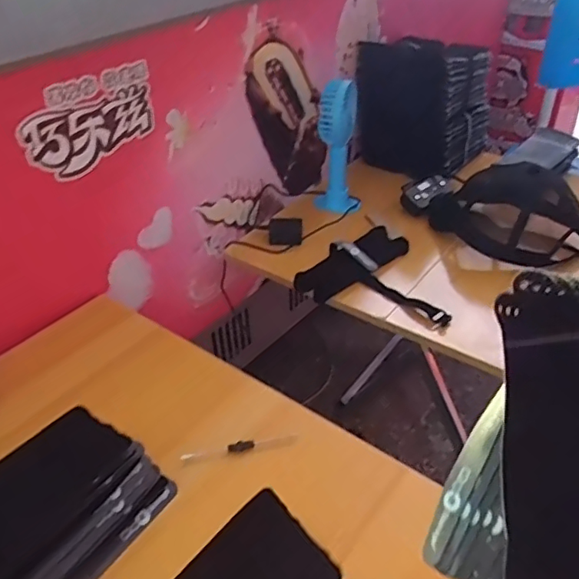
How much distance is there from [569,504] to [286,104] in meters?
0.785

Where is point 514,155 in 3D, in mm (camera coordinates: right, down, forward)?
(462, -275, 1168)

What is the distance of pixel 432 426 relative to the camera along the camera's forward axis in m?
1.381

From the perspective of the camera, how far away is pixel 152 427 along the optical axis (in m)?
0.605

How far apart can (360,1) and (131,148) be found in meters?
0.528

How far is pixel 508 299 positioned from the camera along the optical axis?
1.206ft

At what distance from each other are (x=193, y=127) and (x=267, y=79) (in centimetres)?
16.1

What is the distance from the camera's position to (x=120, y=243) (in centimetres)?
81.4

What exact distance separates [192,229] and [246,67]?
263 mm

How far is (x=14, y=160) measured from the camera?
678 millimetres

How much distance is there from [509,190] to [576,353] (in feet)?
2.253

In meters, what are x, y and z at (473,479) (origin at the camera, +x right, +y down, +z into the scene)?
(0.122, 0.126, 0.376)

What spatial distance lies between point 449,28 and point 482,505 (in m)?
1.675

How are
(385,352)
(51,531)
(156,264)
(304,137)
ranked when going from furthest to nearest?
(385,352), (304,137), (156,264), (51,531)

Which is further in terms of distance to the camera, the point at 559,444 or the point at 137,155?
the point at 137,155

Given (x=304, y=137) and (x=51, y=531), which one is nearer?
(x=51, y=531)

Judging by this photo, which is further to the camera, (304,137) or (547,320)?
(304,137)

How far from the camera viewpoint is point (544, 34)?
1.444 metres

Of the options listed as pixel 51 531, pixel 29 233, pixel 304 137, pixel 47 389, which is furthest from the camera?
pixel 304 137

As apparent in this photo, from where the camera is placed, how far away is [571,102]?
1.588m

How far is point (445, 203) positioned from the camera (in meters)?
0.995

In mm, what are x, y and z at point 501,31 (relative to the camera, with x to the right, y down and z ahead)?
(599, -729, 1604)

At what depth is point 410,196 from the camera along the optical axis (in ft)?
3.286
